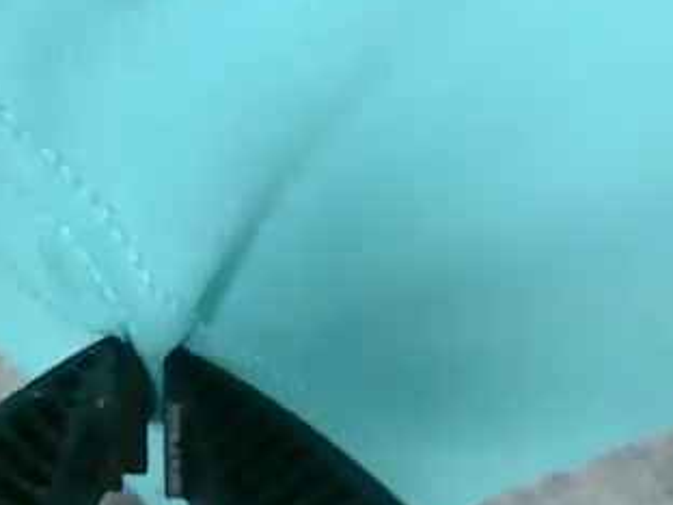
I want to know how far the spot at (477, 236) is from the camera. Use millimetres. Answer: 127mm.
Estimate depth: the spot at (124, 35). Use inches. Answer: 4.4in.
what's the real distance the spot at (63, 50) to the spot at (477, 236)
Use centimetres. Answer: 5.6cm.
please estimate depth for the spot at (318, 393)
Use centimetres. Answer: 14.3cm.
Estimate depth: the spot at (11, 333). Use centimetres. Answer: 13.9cm.
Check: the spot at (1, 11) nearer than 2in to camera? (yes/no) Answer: No.
